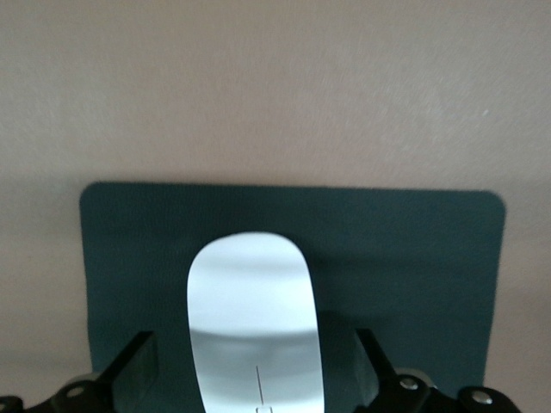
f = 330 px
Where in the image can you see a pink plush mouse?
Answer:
I don't see any pink plush mouse in this image.
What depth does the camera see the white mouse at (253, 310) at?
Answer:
The white mouse at (253, 310) sits about 0.156 m away.
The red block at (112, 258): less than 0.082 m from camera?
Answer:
I'd need a view that shows the red block, and this one doesn't.
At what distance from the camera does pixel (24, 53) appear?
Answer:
It's 0.148 m away.
